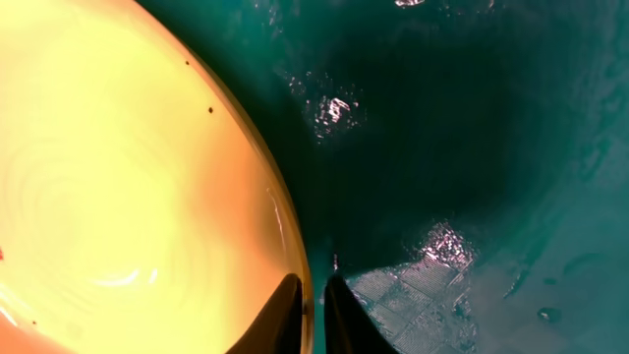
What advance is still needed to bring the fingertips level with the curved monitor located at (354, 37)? I can't answer that: there isn't a curved monitor in the photo.
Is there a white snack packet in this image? no
